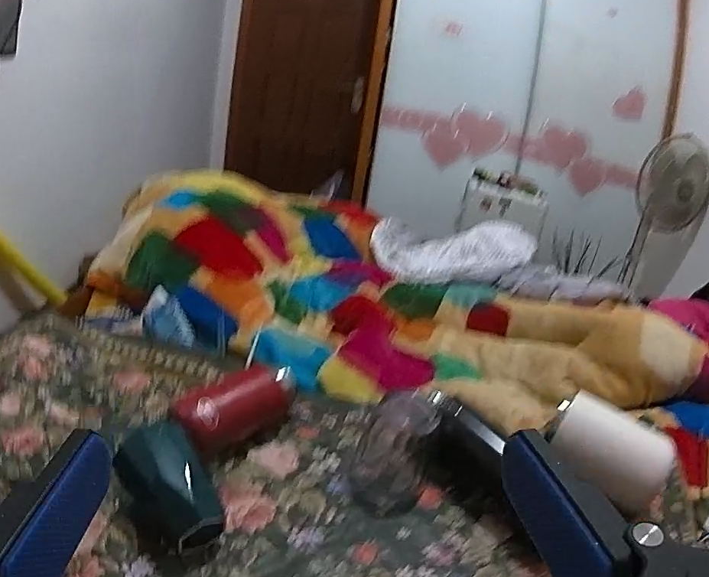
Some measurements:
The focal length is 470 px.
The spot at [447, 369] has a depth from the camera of 74.7 centimeters.
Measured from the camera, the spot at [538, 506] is 9.2 centimeters away.
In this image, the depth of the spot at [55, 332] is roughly 63.5 centimeters.
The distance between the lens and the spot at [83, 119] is 142.9 centimeters.
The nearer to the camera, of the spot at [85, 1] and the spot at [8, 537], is the spot at [8, 537].
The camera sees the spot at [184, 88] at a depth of 220.8 centimeters.
